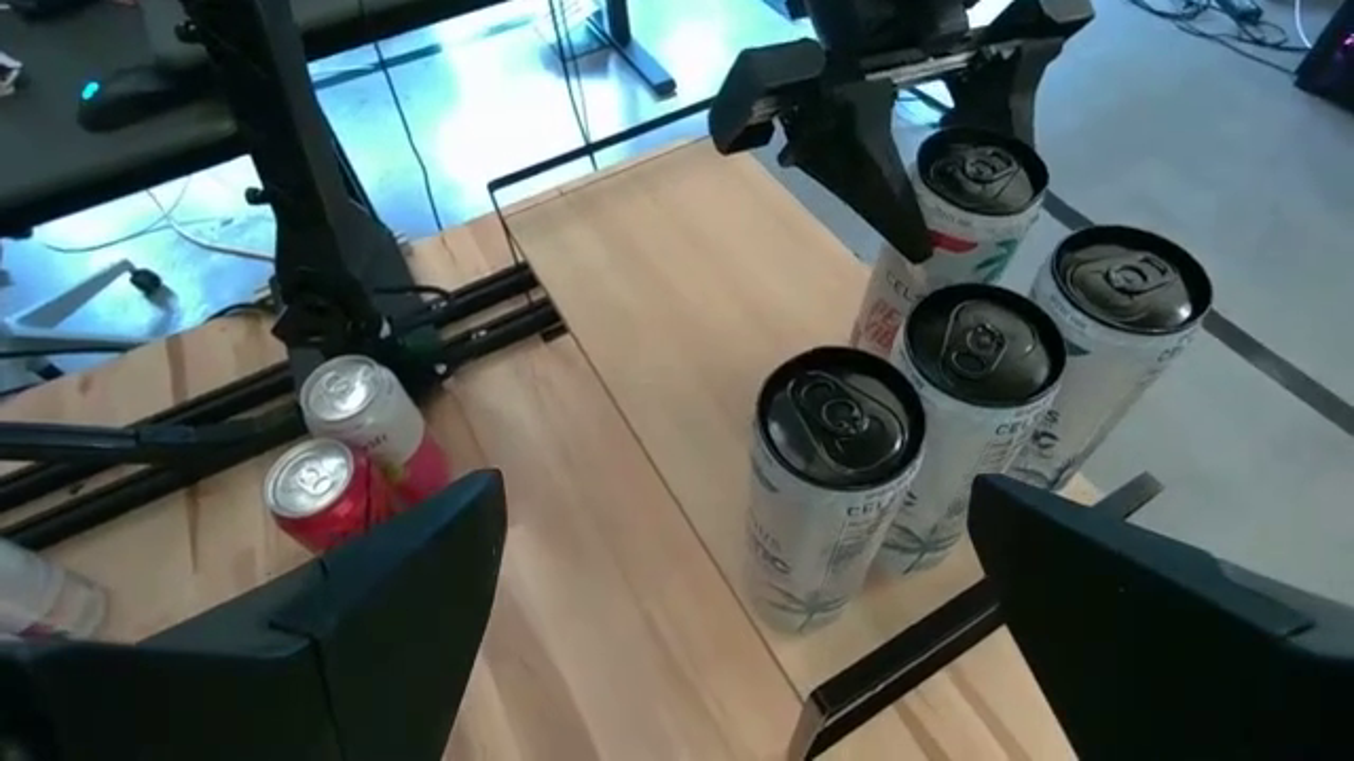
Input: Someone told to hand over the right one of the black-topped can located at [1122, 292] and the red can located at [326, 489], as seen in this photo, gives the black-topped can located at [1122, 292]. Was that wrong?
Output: no
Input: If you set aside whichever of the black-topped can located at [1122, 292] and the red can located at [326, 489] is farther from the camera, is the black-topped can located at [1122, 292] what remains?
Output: yes
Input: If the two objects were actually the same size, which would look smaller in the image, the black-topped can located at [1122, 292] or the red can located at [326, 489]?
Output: the red can
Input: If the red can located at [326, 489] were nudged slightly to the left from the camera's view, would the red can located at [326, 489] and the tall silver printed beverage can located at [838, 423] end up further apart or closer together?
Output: further apart
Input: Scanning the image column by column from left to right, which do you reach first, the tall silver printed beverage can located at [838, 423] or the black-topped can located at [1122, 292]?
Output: the tall silver printed beverage can
